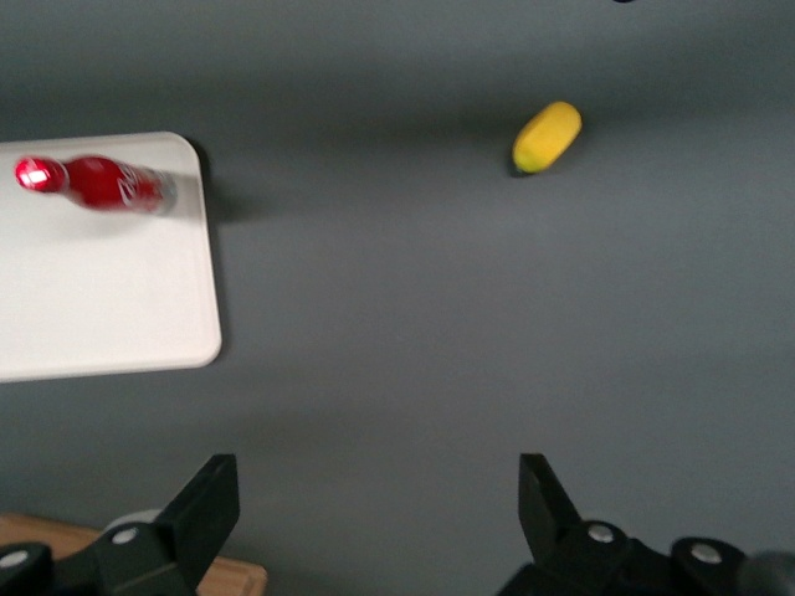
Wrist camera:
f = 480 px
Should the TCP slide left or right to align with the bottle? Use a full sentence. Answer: To center on the bottle, the arm must translate left.
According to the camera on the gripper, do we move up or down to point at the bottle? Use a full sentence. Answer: To point straight at the bottle, the robot's hand shifts in its camera picture up.
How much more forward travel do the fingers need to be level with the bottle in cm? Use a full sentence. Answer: In the gripper's forward direction, the gap from the tips to the bottle measures 27.8 cm.
